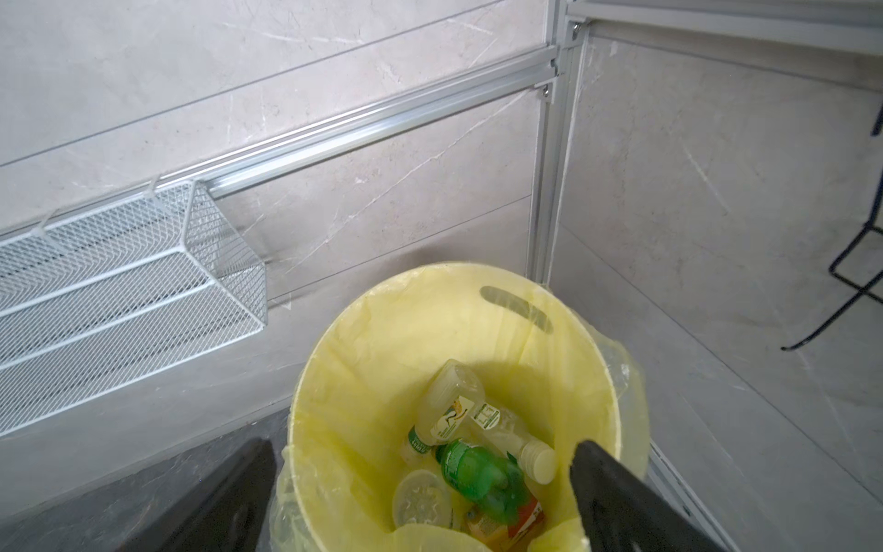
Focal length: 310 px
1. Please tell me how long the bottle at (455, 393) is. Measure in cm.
15.5
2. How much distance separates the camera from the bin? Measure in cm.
38.8
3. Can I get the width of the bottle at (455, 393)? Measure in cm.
6.1
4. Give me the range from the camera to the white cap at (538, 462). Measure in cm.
36.7
